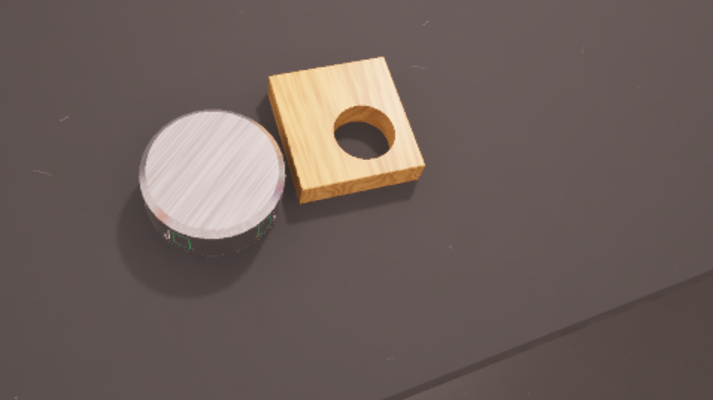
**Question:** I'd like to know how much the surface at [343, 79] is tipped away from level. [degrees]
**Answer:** 0°

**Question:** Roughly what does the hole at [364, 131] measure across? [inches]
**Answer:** 1.6 in

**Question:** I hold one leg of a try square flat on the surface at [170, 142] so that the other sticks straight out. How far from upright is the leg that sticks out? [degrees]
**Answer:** 0°

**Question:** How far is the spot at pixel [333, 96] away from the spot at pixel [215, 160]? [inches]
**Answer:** 3.7 in

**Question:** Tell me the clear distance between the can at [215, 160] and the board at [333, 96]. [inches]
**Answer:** 0.3 in

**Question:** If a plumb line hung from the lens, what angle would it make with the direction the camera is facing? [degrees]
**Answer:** 27°

